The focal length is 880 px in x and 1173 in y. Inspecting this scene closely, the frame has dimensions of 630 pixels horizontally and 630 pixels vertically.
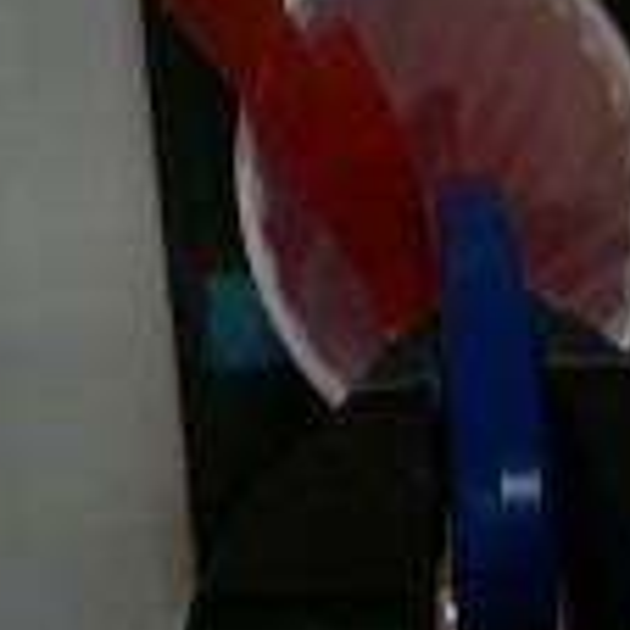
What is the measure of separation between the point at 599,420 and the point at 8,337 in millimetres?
216

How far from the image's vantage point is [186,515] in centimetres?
27.0

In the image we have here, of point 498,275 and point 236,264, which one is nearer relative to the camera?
point 498,275

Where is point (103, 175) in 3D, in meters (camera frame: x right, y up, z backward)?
(-0.066, 0.034, -0.288)

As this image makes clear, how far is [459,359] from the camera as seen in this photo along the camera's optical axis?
0.360 ft

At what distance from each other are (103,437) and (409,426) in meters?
0.187

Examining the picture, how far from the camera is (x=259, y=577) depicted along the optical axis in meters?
0.080

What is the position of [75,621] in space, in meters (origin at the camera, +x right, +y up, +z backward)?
(-0.066, -0.064, -0.261)

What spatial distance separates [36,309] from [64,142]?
41 millimetres

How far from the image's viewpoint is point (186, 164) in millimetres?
294

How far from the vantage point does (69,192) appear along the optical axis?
28.6cm

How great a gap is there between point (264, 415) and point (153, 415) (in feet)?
0.109

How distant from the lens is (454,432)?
106mm

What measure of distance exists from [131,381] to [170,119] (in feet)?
0.219

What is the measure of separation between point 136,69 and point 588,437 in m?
0.232

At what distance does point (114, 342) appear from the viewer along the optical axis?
278 millimetres

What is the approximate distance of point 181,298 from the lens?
28.4 centimetres

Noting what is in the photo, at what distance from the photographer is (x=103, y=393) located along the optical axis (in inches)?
10.81

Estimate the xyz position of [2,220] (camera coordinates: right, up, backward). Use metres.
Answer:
(-0.094, 0.022, -0.282)
